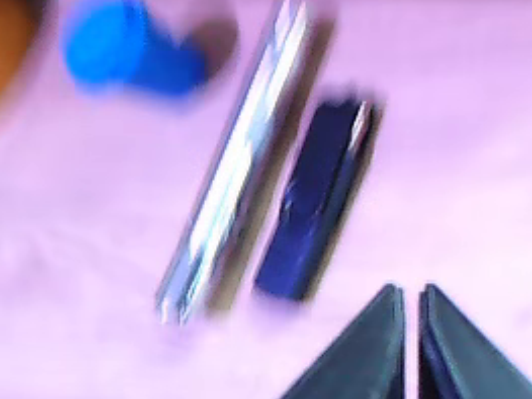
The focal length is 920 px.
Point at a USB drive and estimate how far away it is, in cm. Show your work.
Position in the image: (330, 161)
Opposite edges: (278, 295), (354, 97)
Size in pixels = sqrt((354 - 278)^2 + (295 - 97)^2) = 212 px
True size ≈ 6.6 cm
Depth = focal length * true size / size in pixels = 920 * 6.6 / 212 = 28.6 cm
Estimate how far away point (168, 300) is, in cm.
29.6
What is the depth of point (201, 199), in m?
0.30
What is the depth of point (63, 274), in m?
0.35
